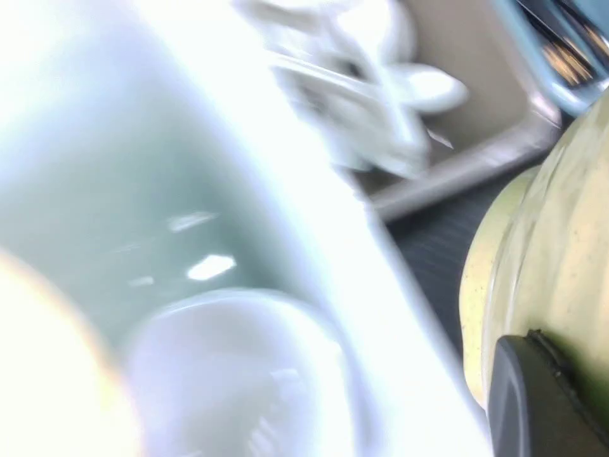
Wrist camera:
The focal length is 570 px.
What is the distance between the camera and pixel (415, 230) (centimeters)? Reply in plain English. Looking through the camera, pixel (415, 230) is about 45.9 cm away.
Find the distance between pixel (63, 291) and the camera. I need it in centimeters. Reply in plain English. The camera is separated from pixel (63, 291) by 38.8 cm.
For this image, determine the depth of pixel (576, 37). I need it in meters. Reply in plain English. The range from the camera to pixel (576, 37) is 0.549 m.
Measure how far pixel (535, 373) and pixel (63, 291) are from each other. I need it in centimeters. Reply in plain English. Taking depth into account, pixel (535, 373) and pixel (63, 291) are 35.3 cm apart.
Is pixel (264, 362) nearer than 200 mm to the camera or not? No
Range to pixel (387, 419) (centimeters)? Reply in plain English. Measured from the camera, pixel (387, 419) is 34.8 cm away.
